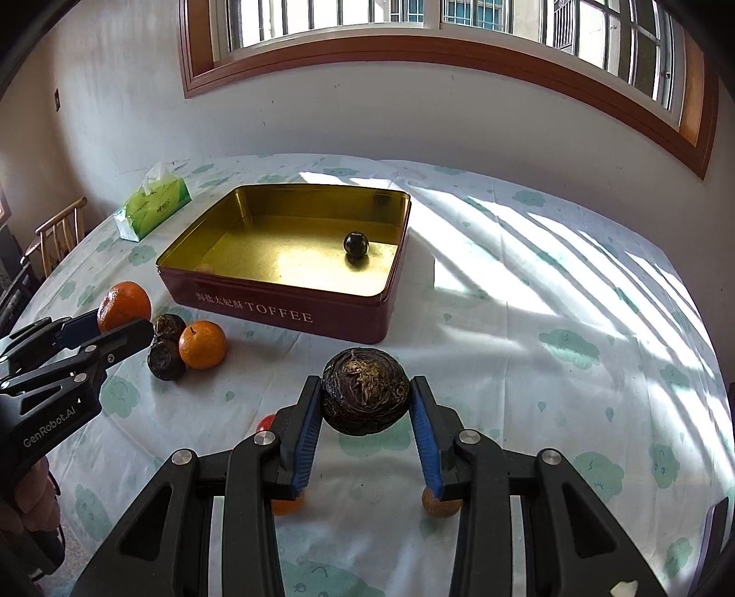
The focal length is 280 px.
Of pixel (339, 180) and pixel (475, 318), which is a longer way from the camera? Pixel (339, 180)
At what distance from the camera does pixel (413, 248) appear? Approximately 31.0cm
Depth reading at pixel (211, 157)? Approximately 76.8cm
From the camera, how far is pixel (239, 535)? Approximately 3.9cm
Give me the direct distance from pixel (228, 411) to pixel (339, 180). Approximately 39.8cm
Give the 3D distance separating pixel (239, 535) and pixel (199, 164). Approximately 84.2cm
